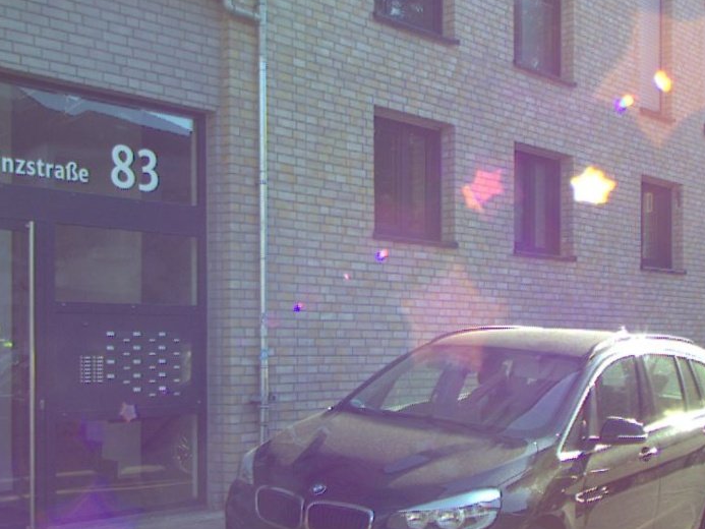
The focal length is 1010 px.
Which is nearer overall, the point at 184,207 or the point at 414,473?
the point at 414,473

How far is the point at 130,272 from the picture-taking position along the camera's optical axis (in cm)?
1005

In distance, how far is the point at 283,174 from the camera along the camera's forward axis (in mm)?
9200

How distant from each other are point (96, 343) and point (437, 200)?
4875 millimetres

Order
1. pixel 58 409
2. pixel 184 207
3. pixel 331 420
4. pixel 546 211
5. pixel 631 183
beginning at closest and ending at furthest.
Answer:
pixel 331 420 → pixel 58 409 → pixel 184 207 → pixel 546 211 → pixel 631 183

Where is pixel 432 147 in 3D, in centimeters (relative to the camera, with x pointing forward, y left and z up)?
(1147, -83, 122)

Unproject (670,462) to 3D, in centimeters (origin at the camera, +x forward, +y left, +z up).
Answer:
(662, -196, -121)

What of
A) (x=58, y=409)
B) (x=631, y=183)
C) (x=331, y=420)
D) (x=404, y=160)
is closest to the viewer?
(x=331, y=420)

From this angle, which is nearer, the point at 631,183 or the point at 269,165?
the point at 269,165

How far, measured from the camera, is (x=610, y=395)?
6.81m

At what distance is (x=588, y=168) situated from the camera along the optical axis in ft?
44.7

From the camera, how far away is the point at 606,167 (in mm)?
13985

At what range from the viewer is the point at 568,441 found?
18.1 ft

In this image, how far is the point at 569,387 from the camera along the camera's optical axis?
6.07 m

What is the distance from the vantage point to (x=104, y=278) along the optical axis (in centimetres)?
1014

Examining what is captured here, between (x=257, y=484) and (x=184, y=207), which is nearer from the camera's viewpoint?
(x=257, y=484)

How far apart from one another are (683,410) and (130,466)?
702cm

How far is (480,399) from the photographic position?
7350 mm

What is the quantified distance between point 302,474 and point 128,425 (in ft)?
16.5

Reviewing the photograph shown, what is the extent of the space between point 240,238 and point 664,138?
8.60m

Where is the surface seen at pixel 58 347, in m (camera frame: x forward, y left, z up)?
(7.45, 2.24, -0.60)

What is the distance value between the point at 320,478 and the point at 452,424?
0.86m

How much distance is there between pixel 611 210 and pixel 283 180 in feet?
20.6
